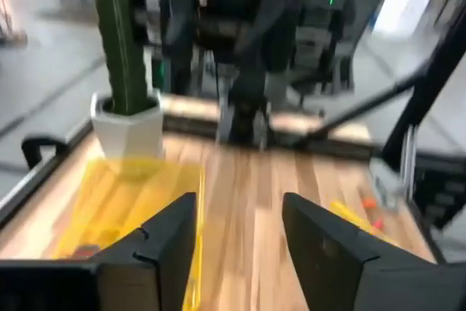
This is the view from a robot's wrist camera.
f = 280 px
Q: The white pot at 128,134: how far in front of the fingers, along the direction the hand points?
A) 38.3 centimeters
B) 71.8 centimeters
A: A) 38.3 centimeters
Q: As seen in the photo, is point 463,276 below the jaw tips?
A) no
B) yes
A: B) yes
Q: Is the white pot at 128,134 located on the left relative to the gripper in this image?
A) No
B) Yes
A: B) Yes
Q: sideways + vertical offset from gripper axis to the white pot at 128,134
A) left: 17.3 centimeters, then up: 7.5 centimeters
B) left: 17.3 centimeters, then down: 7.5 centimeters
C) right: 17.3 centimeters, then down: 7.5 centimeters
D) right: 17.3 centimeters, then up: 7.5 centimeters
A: B) left: 17.3 centimeters, then down: 7.5 centimeters
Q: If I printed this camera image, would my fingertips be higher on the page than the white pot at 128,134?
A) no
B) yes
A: A) no
